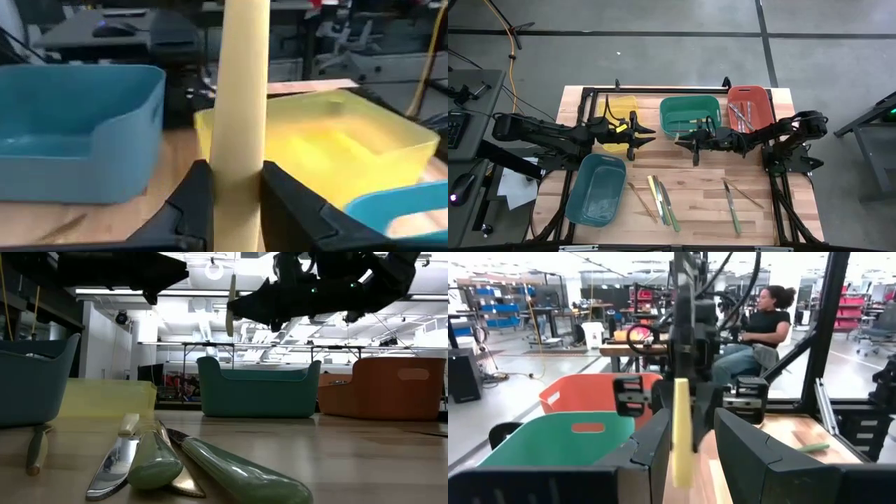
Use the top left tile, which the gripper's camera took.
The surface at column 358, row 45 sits 3305 millimetres from the camera.
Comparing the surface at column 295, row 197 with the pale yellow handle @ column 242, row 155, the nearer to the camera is the surface at column 295, row 197.
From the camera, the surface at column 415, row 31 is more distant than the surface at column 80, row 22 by 2353 millimetres.
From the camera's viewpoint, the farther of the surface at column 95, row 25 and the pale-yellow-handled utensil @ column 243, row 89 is the surface at column 95, row 25.
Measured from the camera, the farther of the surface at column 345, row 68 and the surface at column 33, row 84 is the surface at column 345, row 68.
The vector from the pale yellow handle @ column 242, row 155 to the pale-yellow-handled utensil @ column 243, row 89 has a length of 20 millimetres.
